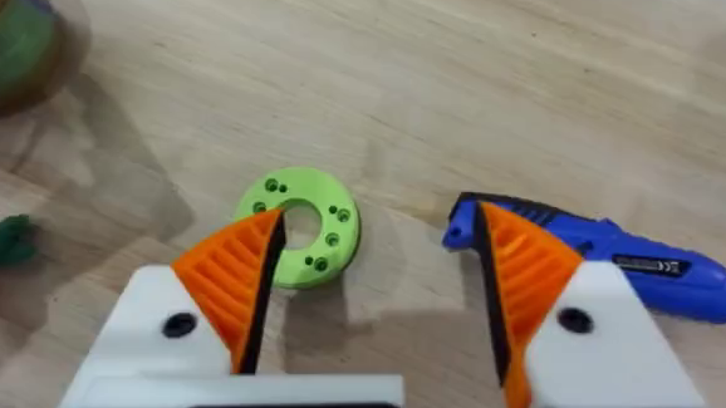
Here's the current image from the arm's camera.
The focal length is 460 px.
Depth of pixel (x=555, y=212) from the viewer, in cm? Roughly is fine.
About 31 centimeters
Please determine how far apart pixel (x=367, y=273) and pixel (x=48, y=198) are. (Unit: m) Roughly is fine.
About 0.25 meters
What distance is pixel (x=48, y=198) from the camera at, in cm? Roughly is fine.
About 36 centimeters
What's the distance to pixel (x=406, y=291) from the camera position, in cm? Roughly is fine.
About 33 centimeters
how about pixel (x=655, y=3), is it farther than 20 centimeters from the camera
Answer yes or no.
Yes
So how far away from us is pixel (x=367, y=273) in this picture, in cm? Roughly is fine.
About 34 centimeters
